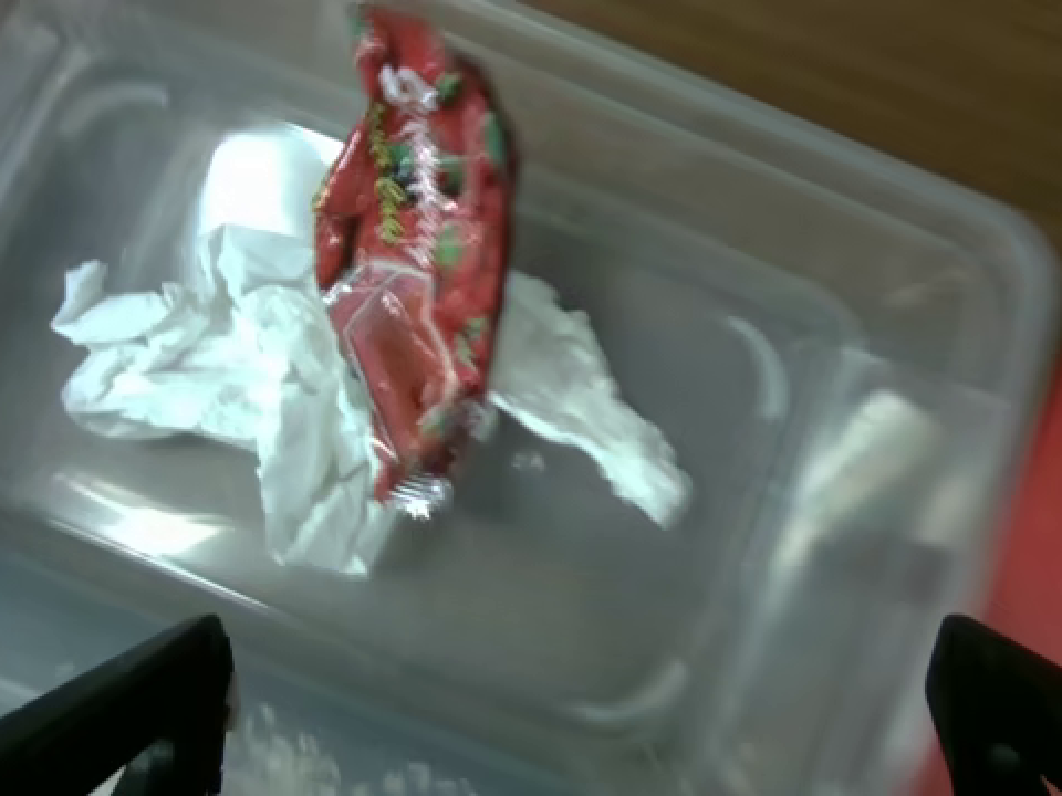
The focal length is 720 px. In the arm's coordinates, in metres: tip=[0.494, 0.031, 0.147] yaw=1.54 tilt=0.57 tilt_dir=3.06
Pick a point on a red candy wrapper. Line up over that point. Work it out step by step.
Red candy wrapper: at (417, 191)
Spot straight below the gripper: (568, 547)
Gap right in the picture ≈ -0.042 m
Gap up in the picture ≈ 0.098 m
Picture right, in the arm's axes = (cos(yaw), sin(yaw)) = (cos(1.54), sin(1.54)) = (0.031, 1.000)
Picture up, in the arm's axes = (-sin(yaw), cos(yaw)) = (-1.000, 0.031)
Move = gap right * picture right + gap up * picture up = -0.042 * (0.031, 1.000) + 0.098 * (-1.000, 0.031) = (-0.099, -0.039) m
Target = tip + move = (0.494, 0.031) + (-0.099, -0.039) = (0.395, -0.008) m
Length of the move = sqrt((-0.099)^2 + (-0.039)^2) = 0.106 m
Already lined up (within 0.02 m)? 0.106 >= 0.02, so no
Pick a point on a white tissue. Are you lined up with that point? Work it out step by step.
White tissue: at (215, 365)
Spot straight below the gripper: (568, 547)
Gap right in the picture ≈ -0.111 m
Gap up in the picture ≈ 0.057 m
Picture right, in the arm's axes = (cos(yaw), sin(yaw)) = (cos(1.54), sin(1.54)) = (0.031, 1.000)
Picture up, in the arm's axes = (-sin(yaw), cos(yaw)) = (-1.000, 0.031)
Move = gap right * picture right + gap up * picture up = -0.111 * (0.031, 1.000) + 0.057 * (-1.000, 0.031) = (-0.060, -0.109) m
Target = tip + move = (0.494, 0.031) + (-0.060, -0.109) = (0.434, -0.078) m
Length of the move = sqrt((-0.060)^2 + (-0.109)^2) = 0.124 m
Lined up (within 0.02 m)? 0.124 >= 0.02, so no
